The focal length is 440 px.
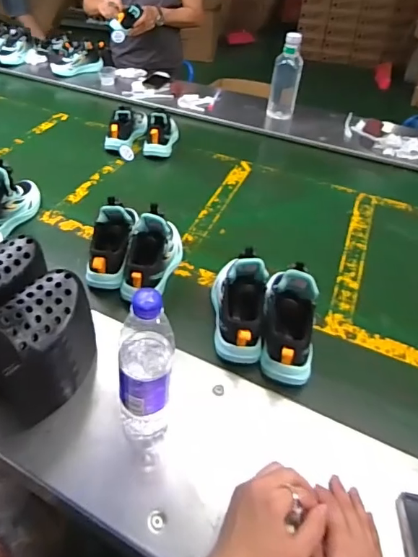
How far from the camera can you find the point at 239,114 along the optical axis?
1.333 metres

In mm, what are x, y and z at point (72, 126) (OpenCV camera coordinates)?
(-411, -468, 1215)

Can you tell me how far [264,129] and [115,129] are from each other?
49.5 centimetres

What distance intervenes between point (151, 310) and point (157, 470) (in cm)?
23.8

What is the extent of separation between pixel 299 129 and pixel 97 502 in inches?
46.02

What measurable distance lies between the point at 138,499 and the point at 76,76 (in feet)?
4.406

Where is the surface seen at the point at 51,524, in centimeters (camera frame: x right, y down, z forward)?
(-31.4, 45.1, 95.6)

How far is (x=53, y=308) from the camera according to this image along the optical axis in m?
0.564

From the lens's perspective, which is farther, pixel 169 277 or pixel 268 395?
pixel 169 277

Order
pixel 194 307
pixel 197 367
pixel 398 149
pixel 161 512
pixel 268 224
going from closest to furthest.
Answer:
pixel 161 512 < pixel 197 367 < pixel 194 307 < pixel 268 224 < pixel 398 149

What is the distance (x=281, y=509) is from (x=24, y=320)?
0.339 m

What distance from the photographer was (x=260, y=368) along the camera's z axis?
724mm

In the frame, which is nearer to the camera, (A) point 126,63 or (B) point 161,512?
(B) point 161,512

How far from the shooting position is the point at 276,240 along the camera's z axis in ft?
3.121

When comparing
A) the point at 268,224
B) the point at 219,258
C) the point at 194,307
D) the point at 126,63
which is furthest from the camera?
the point at 126,63

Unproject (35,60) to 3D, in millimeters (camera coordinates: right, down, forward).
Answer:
(-678, -865, 1507)

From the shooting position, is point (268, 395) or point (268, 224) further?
point (268, 224)

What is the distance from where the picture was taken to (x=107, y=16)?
148.3 cm

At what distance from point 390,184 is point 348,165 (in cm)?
12.4

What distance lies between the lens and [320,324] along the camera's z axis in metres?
0.810

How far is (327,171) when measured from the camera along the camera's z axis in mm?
1335

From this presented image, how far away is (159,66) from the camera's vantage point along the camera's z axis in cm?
173.4

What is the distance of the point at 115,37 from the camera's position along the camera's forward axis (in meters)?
1.424
